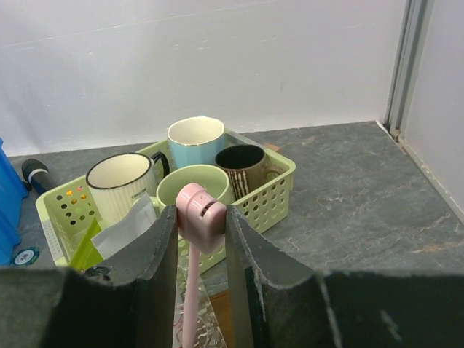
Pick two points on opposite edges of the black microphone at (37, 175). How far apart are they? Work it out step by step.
True size ≈ 4.2 cm
Opposite edges: (26, 181), (47, 170)
Size in pixels = √((47 − 26)² + (181 − 170)²) = 24 px
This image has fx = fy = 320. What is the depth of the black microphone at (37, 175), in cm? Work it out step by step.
Depth = focal length × true size / size in pixels = 320 × 4.2 / 24 = 56.0 cm
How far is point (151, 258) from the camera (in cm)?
8.4
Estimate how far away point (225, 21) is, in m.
0.567
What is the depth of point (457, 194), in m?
0.460
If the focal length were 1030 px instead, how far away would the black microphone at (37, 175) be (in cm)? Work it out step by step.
Depth = focal length × true size / size in pixels = 1030 × 4.2 / 24 = 180.2 cm
